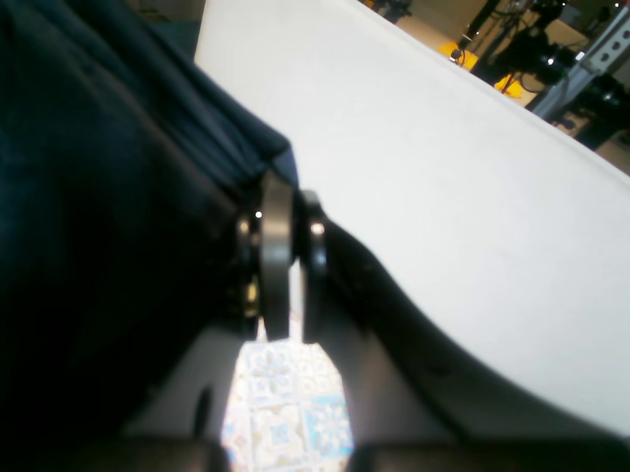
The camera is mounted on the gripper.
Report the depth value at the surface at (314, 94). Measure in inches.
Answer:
Roughly 16.7in.
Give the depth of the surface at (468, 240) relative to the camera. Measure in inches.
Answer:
16.9in, roughly.
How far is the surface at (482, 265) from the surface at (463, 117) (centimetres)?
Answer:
Close to 17.1cm.
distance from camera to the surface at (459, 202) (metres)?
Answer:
About 0.415m from the camera.
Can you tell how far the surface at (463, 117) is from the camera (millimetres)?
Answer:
The camera is 383mm from the surface at (463, 117).
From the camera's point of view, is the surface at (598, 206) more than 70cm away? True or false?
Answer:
False
